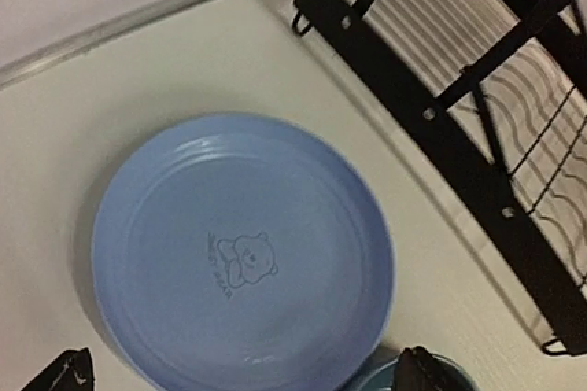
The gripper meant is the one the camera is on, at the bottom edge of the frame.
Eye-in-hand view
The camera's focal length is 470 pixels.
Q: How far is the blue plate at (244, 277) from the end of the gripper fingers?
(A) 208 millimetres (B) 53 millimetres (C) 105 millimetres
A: A
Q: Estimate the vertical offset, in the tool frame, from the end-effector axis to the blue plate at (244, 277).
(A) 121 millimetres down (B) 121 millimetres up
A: A
